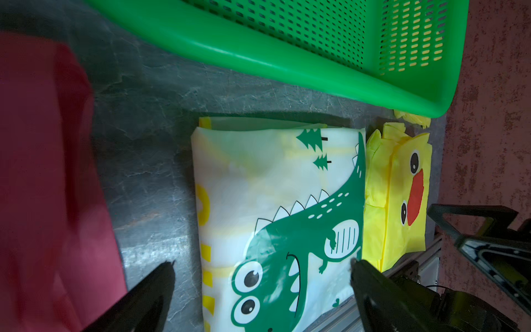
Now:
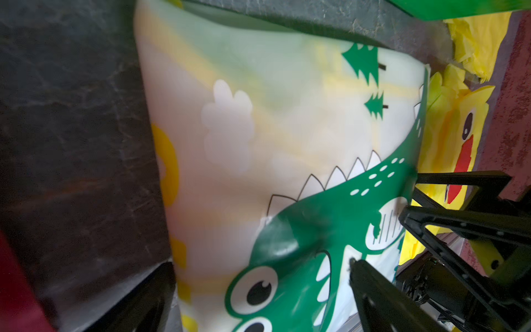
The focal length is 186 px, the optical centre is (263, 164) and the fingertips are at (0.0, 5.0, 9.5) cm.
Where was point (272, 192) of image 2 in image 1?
[258, 217]
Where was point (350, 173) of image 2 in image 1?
[306, 204]
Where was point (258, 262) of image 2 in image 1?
[250, 258]
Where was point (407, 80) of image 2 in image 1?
[344, 143]
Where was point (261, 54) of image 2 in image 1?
[251, 144]
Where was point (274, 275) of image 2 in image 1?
[260, 268]
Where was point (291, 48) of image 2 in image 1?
[267, 139]
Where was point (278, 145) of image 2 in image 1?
[260, 191]
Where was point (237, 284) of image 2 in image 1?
[238, 272]
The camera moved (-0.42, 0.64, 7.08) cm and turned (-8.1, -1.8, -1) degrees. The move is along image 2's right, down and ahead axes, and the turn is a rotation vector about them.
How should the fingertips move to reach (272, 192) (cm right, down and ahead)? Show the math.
Same point in image 1: (258, 217)
Lens distortion: small
Without the rotation = (258, 217) rotated by (8.1, 1.8, 1) degrees = (263, 189)
Shift in x = 263 − 272 = -9 px, too small to triangulate
Depth by eye ≈ 8.3 cm
Right of the camera = (x − centre x) × depth ÷ focal length = (272 − 263) × 8.3 ÷ 186 = 0.4 cm
Down from the camera = (y − centre y) × depth ÷ focal length = (192 − 164) × 8.3 ÷ 186 = 1.2 cm
Offset = (right, down, depth) − fingertips = (0.4, 1.2, 8.3) − (0.0, 5.0, 9.5) = (0.4, -3.8, -1.2) cm
Would the fingertips close on that exact spot? no
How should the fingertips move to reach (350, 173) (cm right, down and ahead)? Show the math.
Same point in image 1: (306, 204)
Lens distortion: small
Without the rotation = (306, 204) rotated by (8.1, 1.8, 1) degrees = (311, 178)
Shift in x = 311 − 350 = -39 px
Pixels from centre = 311 − 263 = 48 px
Depth = (focal length × move right − pixels from centre × move ahead) ÷ shift = (186 × (-0.42) − 48 × 7.08) ÷ (-39) = (-78.12 − 339.84) ÷ (-39) = -417.96 ÷ (-39) = 10.7 cm
Right of the camera = (x − centre x) × depth ÷ focal length = (350 − 263) × 10.7 ÷ 186 = 5.0 cm
Down from the camera = (y − centre y) × depth ÷ focal length = (173 − 164) × 10.7 ÷ 186 = 0.5 cm
Offset = (right, down, depth) − fingertips = (5.0, 0.5, 10.7) − (0.0, 5.0, 9.5) = (5.0, -4.5, 1.2) cm
Would the fingertips close on that exact spot? no
